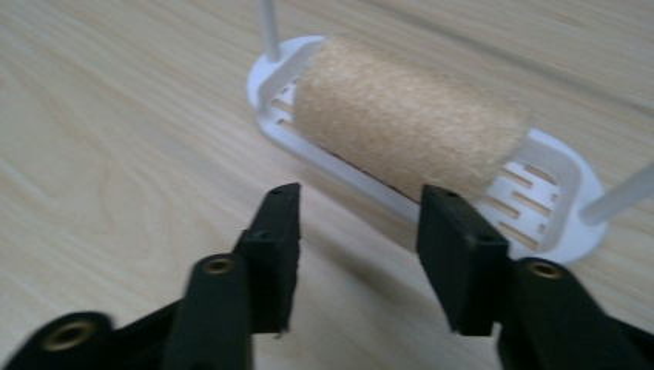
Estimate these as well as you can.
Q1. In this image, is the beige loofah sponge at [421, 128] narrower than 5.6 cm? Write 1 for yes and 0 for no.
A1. 1

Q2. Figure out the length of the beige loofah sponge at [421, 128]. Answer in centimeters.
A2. 7.8 cm

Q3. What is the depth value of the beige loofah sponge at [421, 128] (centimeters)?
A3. 11.2 cm

